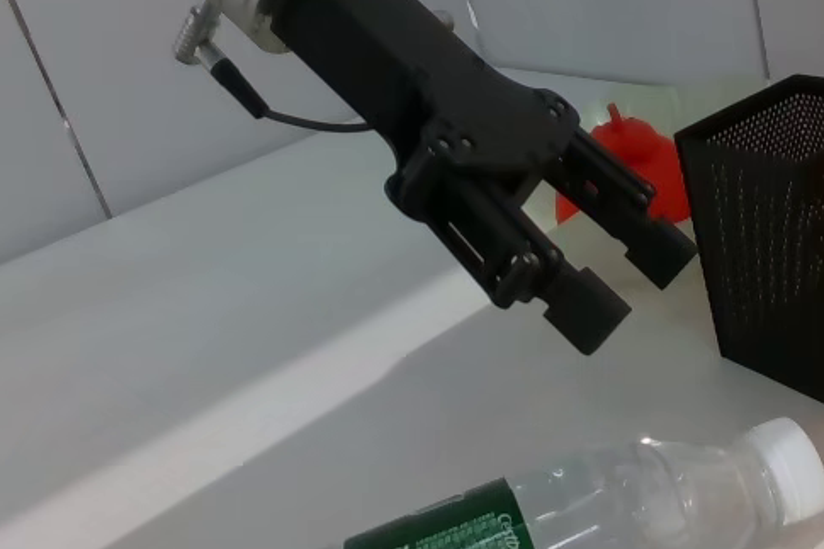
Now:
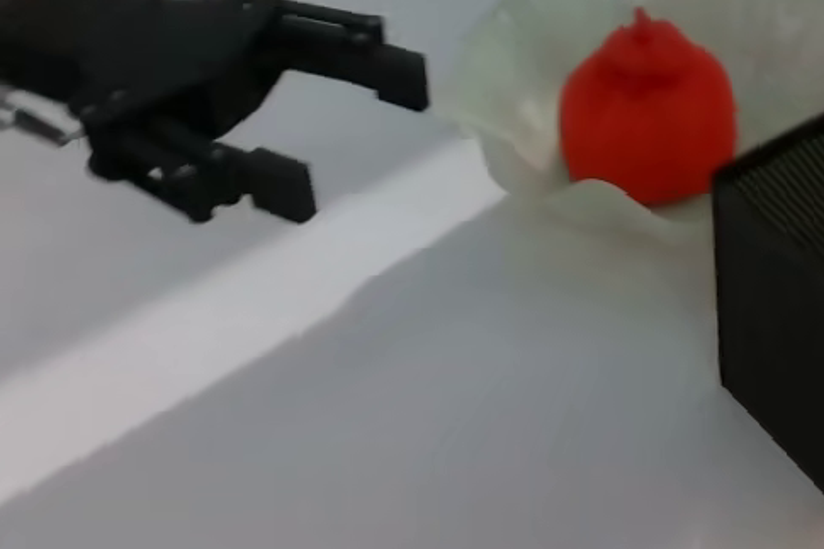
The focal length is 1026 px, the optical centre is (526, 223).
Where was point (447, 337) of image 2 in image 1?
[483, 372]
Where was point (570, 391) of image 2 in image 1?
[595, 384]
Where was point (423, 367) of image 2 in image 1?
[465, 394]
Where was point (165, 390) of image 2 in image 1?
[238, 449]
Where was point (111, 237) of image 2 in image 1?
[179, 369]
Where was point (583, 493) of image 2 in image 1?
[617, 441]
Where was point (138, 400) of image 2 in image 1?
[214, 460]
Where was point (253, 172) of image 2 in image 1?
moved
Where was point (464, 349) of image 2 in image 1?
[499, 377]
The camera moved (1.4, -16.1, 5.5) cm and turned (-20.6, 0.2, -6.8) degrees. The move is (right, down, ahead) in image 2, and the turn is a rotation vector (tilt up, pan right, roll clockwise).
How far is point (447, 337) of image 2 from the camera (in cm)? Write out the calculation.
Same point in image 1: (483, 372)
Lens distortion: small
Corrected for the turn = (483, 372) rotated by (20.6, -0.2, 6.8) degrees = (483, -7)
Disparity in y = -7 - 337 = -344 px
Pixels from centre = -7 - 223 = -230 px
Depth = (focal length · move down - pixels from centre · move ahead) / disparity = (1026 · (-16.1) - (-230) · 5.5) / (-344) = (-16518.6 - (-1265)) / (-344) = -15253.6 / (-344) = 44.3 cm
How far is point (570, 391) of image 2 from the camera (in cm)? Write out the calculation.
Same point in image 1: (595, 384)
Lens distortion: small
Corrected for the turn = (595, 384) rotated by (20.6, -0.2, 6.8) degrees = (594, 19)
Disparity in y = 19 - 391 = -372 px
Pixels from centre = 19 - 223 = -204 px
Depth = (focal length · move down - pixels from centre · move ahead) / disparity = (1026 · (-16.1) - (-204) · 5.5) / (-372) = (-16518.6 - (-1122)) / (-372) = -15396.6 / (-372) = 41.4 cm
